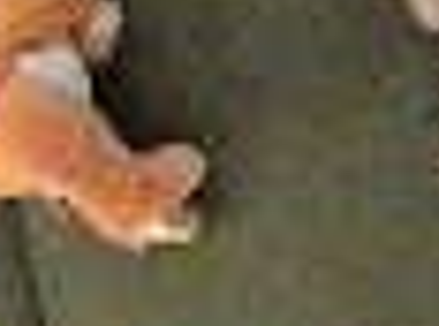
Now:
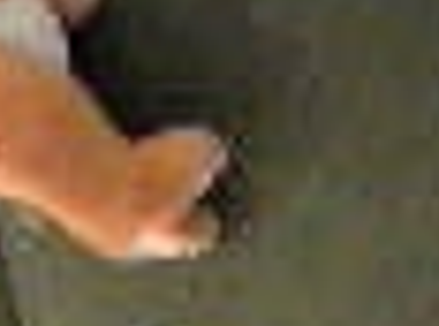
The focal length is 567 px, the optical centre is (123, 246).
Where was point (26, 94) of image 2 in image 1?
[62, 122]
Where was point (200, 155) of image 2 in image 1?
[187, 164]
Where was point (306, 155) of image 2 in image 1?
[264, 162]
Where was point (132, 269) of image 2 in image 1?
[137, 253]
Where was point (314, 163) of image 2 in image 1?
[270, 167]
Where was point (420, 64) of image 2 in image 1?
[345, 93]
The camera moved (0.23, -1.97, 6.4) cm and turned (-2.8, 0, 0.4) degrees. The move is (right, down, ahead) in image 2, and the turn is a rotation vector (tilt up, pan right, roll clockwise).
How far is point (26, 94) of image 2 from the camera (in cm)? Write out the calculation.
In image 1: (62, 122)
Lens distortion: small
With the camera's turn undone = (62, 122) rotated by (2.8, 0, -0.4) degrees = (60, 93)
Disparity in x = 60 - 26 = 34 px
Pixels from centre = 60 - 123 = -63 px
Depth = (focal length * move right - pixels from centre * move ahead) / disparity = (567 * 0.23 - (-63) * 6.4) / 34 = (130.41 - (-403.2)) / 34 = 533.61 / 34 = 15.7 cm
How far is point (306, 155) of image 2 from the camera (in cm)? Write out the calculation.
In image 1: (264, 162)
Lens distortion: too large to triangulate
Depth ≈ 18.4 cm
